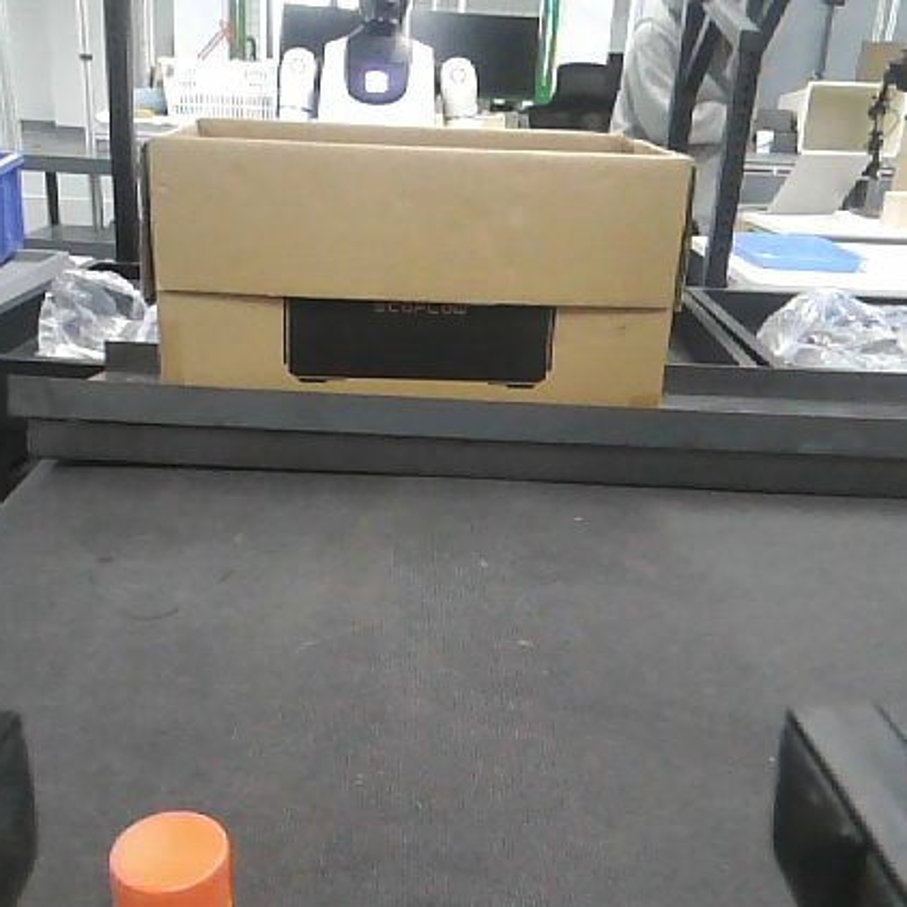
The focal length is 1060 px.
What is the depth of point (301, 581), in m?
0.772
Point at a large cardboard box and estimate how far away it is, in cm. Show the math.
Pixel: (349, 258)
Edge pixels: (151, 248), (679, 273)
Size in pixels = √((679 - 151)² + (273 - 248)²) = 529 px
Actual size ≈ 45.2 cm
Distance = focal length · actual size / size in pixels = 1060 · 45.2 / 529 = 90.6 cm
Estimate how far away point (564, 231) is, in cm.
90.4
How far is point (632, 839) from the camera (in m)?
0.538
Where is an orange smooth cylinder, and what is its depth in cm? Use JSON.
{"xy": [173, 860], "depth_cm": 40.4}
